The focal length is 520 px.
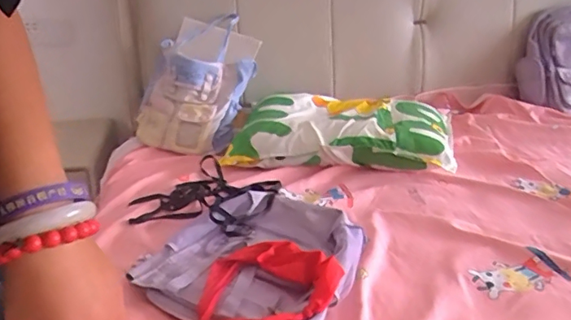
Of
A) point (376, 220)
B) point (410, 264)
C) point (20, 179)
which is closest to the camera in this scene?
point (20, 179)

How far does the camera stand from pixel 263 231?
1057mm

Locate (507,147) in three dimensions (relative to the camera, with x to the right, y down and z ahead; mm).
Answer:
(548, -31, 1276)

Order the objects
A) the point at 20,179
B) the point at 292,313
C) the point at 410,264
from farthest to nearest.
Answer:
the point at 410,264
the point at 292,313
the point at 20,179

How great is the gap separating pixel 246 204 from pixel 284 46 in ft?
2.054

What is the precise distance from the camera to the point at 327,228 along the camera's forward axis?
1.033 meters

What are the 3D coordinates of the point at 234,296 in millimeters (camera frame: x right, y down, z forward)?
(-86, 231, 870)

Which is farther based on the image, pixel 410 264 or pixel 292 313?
pixel 410 264

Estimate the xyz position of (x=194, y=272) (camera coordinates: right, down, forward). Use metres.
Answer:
(-0.161, 0.200, 0.916)

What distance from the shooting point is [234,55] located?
1.357 metres

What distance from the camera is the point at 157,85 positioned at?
138.6 cm

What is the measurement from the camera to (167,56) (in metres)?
1.363

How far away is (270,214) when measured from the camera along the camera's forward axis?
108.1 centimetres

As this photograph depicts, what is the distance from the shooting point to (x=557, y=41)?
1273mm

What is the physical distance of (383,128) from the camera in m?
1.239

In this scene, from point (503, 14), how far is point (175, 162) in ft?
3.209

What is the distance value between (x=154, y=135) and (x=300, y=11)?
0.541 metres

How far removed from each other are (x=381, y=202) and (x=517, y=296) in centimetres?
36.9

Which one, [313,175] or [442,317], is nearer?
[442,317]

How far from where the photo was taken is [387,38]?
5.124 feet

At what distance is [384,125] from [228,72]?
42.9 cm

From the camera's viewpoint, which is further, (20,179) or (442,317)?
(442,317)

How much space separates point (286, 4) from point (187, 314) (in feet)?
3.059
